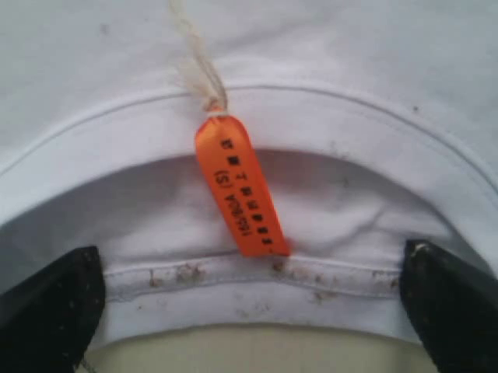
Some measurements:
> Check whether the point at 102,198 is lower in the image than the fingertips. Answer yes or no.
no
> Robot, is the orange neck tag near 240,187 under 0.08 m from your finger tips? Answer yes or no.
yes
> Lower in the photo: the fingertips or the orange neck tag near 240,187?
the fingertips
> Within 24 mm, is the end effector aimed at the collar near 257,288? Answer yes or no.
yes
